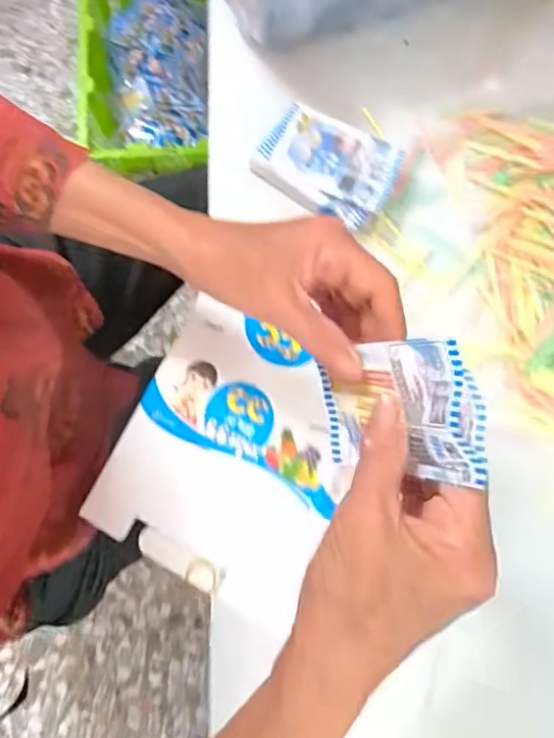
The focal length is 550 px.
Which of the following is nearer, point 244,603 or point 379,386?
point 379,386

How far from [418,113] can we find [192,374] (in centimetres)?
32.7

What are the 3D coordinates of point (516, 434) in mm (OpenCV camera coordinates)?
(171, 34, 457)

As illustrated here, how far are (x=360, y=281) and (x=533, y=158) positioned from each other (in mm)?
290

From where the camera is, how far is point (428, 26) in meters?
0.475

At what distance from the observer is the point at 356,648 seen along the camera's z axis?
0.270 metres

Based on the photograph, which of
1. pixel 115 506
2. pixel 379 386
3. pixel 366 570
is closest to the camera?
pixel 366 570

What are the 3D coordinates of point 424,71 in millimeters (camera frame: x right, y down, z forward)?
(144, -289, 489)

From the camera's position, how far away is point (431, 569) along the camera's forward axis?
267mm

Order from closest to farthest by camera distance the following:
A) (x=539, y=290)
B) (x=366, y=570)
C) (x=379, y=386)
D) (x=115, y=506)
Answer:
1. (x=366, y=570)
2. (x=379, y=386)
3. (x=115, y=506)
4. (x=539, y=290)

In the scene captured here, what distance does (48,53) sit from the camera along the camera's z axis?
106.2cm

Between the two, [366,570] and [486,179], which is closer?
[366,570]

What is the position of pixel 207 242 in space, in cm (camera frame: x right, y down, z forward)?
(-3.9, -7.2, 29.5)

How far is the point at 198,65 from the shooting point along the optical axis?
39.46 inches

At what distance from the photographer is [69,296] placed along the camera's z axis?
52.0 centimetres

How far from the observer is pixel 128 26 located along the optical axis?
3.160ft

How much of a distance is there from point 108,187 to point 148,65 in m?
0.886

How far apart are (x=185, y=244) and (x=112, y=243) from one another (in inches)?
2.33

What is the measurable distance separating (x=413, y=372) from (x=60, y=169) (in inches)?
8.96

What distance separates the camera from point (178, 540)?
41.3 centimetres

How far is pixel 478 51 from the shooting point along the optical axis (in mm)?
479

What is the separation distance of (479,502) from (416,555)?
3.6cm
